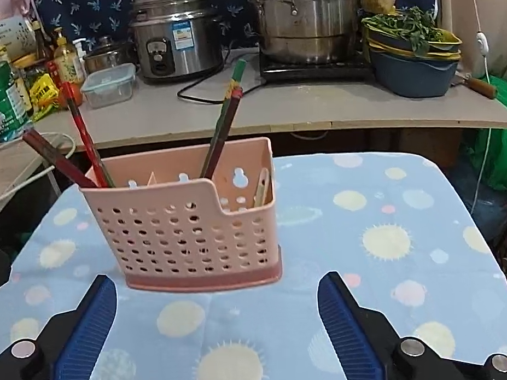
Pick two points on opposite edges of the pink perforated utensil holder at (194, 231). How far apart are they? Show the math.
Physical span ~ 15.7 cm
Opposite edges: (173, 149), (191, 291)
Apparent span = sqrt((191 - 173)**2 + (291 - 149)**2) = 143 px
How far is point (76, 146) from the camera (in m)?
0.679
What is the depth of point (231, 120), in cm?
25.4
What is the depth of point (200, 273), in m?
0.355
